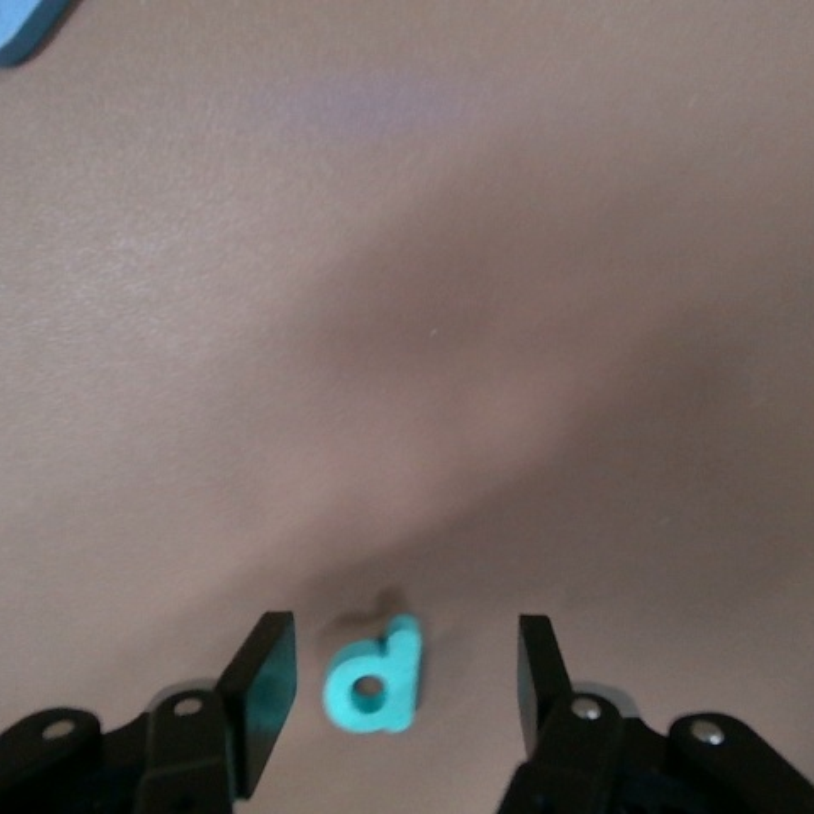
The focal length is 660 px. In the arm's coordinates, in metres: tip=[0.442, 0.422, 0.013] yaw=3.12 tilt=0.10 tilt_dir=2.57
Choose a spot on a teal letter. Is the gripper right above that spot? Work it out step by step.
Teal letter: at (384, 708)
Spot straight below the gripper: (408, 615)
Error right in the image ~ -0.007 m
Error up in the image ~ -0.024 m
Image right, in the arm's axes = (cos(yaw), sin(yaw)) = (cos(3.12), sin(3.12)) = (-1.000, 0.022)
Image up, in the arm's axes = (-sin(yaw), cos(yaw)) = (-0.022, -1.000)
Move = error right * image right + error up * image up = -0.007 * (-1.000, 0.022) + (-0.024) * (-0.022, -1.000) = (0.008, 0.024) m
Target = tip + move = (0.442, 0.422) + (0.008, 0.024) = (0.450, 0.446) m
Distance to move = sqrt(0.008**2 + 0.024**2) = 0.025 m
Lined up (within 0.02 m)? 0.025 >= 0.02, so no
